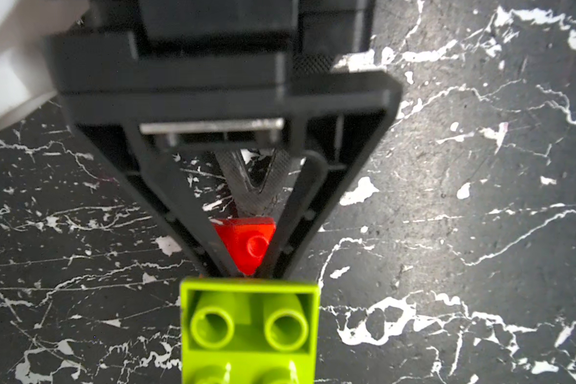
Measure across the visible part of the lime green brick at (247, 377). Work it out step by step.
Actual size ≈ 3.3 cm
Opposite edges: (182, 376), (313, 379)
Size in the image = √((313 - 182)² + (379 - 376)²) = 131 px
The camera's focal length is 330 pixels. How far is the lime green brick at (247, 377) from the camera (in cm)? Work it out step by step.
Distance from the camera = focal length × actual size / size in the image = 330 × 3.3 / 131 = 8.3 cm
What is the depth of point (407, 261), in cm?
17.7
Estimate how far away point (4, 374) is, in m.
0.19
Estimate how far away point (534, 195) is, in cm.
17.0
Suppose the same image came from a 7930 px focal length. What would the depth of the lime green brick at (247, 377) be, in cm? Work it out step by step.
Distance from the camera = focal length × actual size / size in the image = 7930 × 3.3 / 131 = 199.8 cm
